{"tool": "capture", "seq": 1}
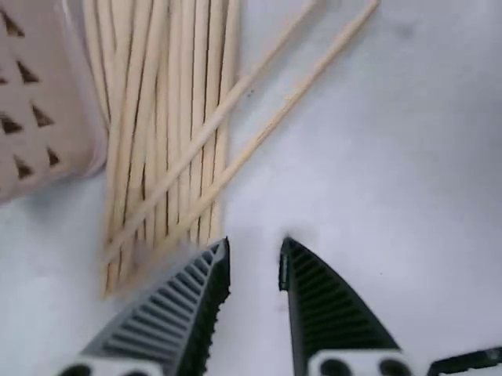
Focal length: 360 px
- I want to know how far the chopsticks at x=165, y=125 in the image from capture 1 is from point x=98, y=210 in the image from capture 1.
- 0.062 metres.
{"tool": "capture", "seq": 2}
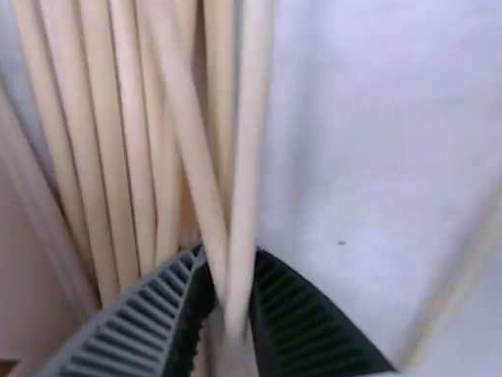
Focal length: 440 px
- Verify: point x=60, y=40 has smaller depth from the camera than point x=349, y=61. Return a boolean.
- False
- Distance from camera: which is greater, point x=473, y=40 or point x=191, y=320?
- Point x=191, y=320.
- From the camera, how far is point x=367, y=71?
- 0.107 metres.
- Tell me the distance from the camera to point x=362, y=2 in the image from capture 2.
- 0.100 metres.
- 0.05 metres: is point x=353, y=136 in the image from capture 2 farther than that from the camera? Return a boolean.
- True
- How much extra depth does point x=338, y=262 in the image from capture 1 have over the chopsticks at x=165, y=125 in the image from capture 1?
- 0.028 metres.
